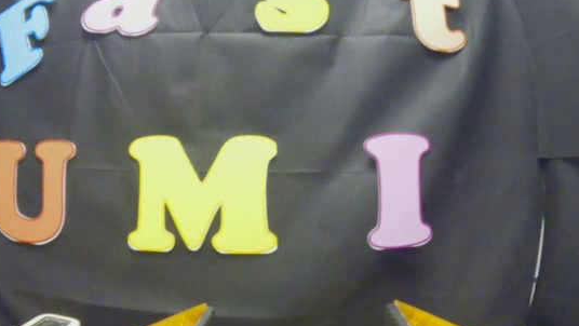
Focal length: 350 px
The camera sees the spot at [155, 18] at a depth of 81 cm.
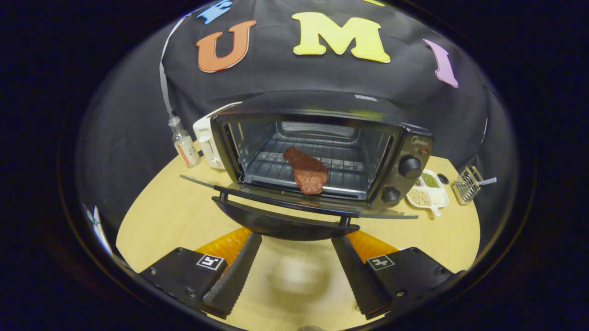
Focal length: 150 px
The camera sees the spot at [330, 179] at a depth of 29 cm.
